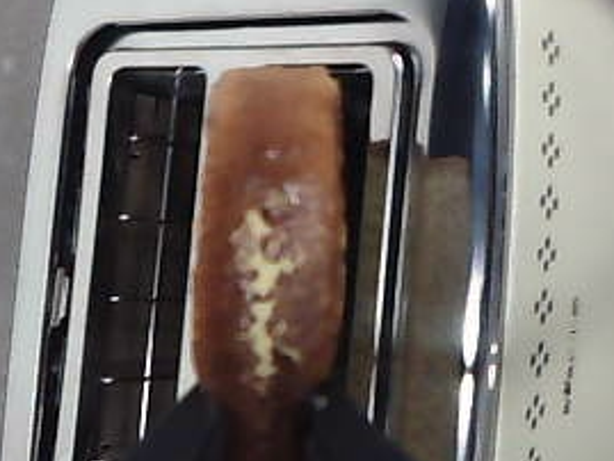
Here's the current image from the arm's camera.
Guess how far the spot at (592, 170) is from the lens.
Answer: 0.303 meters
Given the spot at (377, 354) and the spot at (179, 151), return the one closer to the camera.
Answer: The spot at (377, 354)
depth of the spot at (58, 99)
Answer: 0.323 meters
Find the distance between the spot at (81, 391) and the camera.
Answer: 0.316 meters
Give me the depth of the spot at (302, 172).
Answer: 0.116 meters
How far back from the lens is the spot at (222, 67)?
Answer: 0.290 meters
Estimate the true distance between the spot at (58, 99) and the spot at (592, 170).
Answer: 0.164 meters
